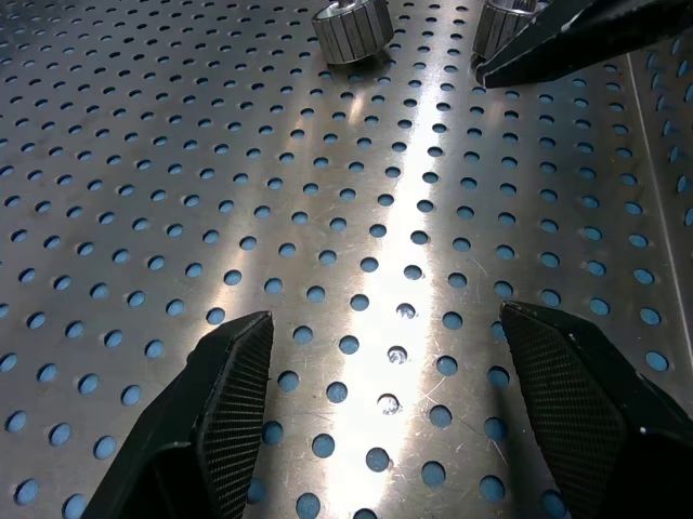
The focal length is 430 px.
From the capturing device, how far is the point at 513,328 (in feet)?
0.35

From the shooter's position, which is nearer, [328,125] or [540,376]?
[540,376]

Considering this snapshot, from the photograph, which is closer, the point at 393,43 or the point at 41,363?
the point at 41,363

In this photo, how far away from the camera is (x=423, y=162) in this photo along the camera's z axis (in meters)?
0.17

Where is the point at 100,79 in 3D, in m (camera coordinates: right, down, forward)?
(-0.125, -0.095, 0.213)

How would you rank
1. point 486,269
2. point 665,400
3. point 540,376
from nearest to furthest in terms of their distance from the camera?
point 665,400 → point 540,376 → point 486,269

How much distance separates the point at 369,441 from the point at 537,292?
0.07 metres

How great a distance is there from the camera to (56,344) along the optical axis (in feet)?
0.45

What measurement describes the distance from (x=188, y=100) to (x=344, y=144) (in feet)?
0.28

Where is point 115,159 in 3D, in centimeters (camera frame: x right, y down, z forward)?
(-10.1, -4.7, 18.4)

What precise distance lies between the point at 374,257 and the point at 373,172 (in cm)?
4.0

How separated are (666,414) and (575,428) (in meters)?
0.01

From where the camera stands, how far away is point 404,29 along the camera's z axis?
22.2cm

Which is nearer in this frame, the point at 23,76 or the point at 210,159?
the point at 210,159

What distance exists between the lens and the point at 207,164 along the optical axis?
6.91 inches

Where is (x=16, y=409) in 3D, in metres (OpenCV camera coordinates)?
(-0.097, 0.042, 0.125)

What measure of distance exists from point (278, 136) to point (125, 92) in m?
0.09

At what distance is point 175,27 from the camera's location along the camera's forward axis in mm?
235

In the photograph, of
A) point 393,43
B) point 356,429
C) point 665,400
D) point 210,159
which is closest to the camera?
point 665,400

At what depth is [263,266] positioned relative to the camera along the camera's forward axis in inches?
5.78

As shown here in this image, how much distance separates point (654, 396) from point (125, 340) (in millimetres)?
137

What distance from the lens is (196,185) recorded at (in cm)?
16.9

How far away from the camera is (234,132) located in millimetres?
185
